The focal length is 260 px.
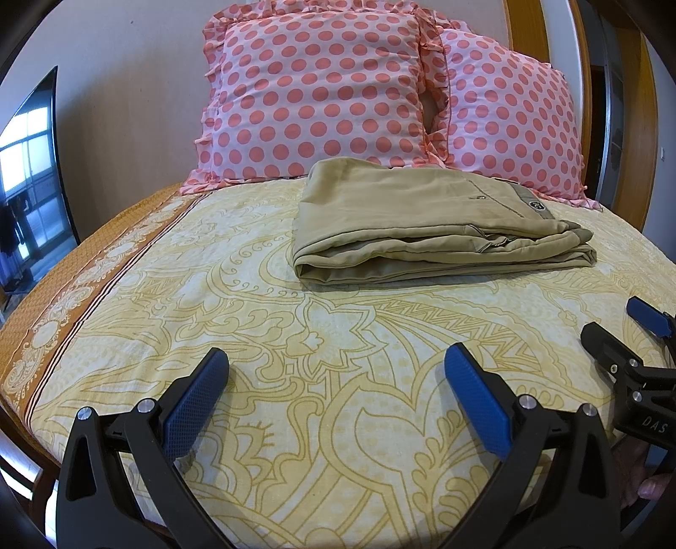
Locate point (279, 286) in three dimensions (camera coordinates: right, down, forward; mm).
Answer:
(-37, 7, 164)

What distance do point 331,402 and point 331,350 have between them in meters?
0.03

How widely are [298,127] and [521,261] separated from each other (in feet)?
1.27

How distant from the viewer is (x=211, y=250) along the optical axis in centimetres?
21.1

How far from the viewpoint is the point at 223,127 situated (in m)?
0.39

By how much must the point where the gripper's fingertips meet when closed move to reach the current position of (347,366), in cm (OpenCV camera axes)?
(0.5, 0.7, -1.7)

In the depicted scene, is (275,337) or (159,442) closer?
(159,442)

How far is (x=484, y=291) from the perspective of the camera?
15.3cm

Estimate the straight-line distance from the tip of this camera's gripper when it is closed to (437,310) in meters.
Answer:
0.06

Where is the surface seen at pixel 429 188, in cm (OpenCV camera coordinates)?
(10.9, -10.2, 28.2)

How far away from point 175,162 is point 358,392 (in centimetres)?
67.3

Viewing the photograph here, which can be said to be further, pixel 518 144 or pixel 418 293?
pixel 518 144

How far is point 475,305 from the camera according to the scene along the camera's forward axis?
142 millimetres

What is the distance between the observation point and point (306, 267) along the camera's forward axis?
160mm

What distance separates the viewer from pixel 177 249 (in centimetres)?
21.7

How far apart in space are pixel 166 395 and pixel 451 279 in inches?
6.73

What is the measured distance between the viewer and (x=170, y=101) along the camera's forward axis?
1.411 ft

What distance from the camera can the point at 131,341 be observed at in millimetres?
116

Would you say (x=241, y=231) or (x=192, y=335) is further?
(x=241, y=231)

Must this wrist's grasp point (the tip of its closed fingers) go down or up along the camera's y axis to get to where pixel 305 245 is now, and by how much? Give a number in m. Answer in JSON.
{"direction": "up", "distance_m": 0.053}

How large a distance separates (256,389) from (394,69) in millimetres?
530

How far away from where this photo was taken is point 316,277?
0.16 meters

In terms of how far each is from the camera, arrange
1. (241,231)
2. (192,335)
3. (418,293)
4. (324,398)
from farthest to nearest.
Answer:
1. (241,231)
2. (418,293)
3. (192,335)
4. (324,398)

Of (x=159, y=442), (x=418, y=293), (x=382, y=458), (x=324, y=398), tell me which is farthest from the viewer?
(x=418, y=293)

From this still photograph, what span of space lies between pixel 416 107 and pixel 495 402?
20.08 inches

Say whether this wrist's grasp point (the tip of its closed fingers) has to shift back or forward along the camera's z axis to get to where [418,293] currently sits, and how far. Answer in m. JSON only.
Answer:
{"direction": "forward", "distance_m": 0.024}

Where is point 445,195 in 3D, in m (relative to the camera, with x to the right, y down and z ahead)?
(0.125, -0.091, 0.273)
